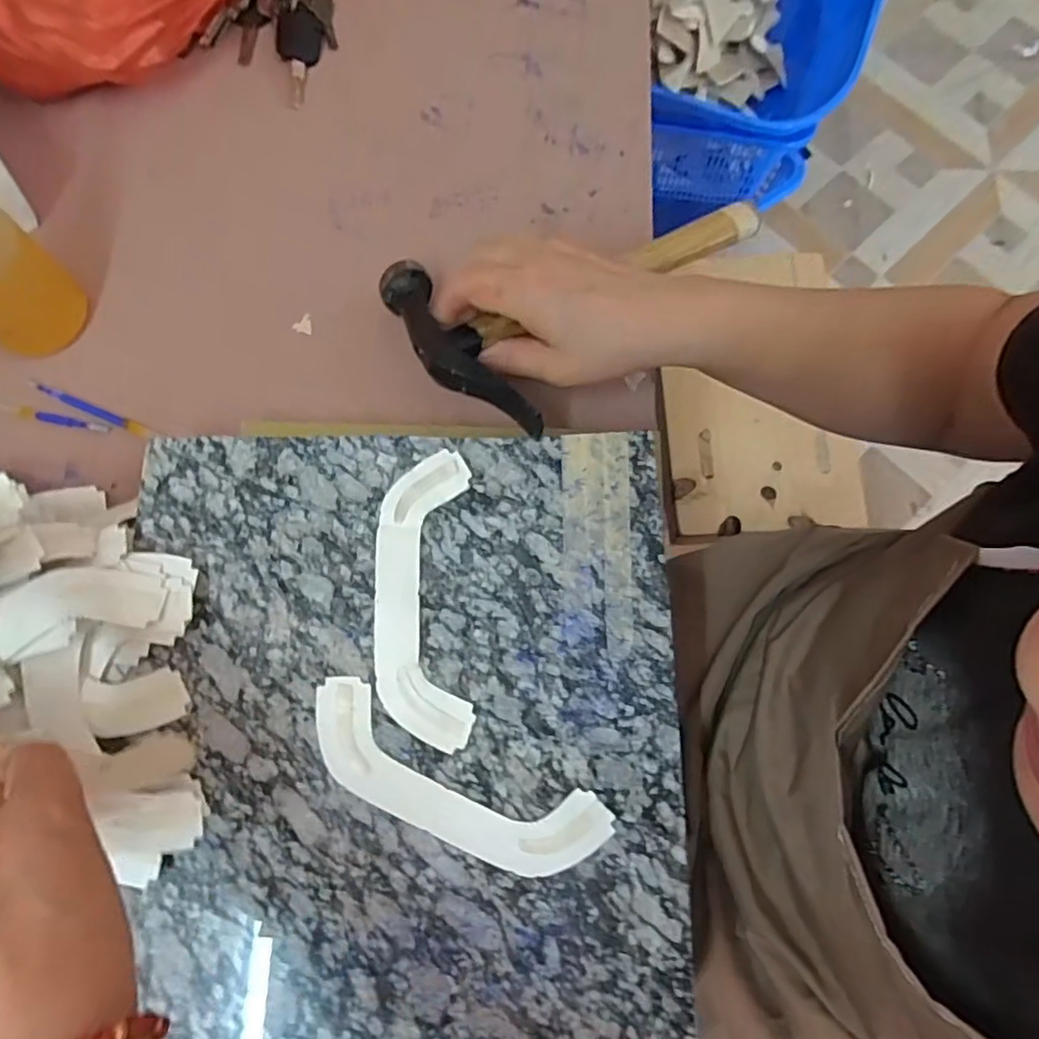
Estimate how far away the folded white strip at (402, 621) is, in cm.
35.2
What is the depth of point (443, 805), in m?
0.327
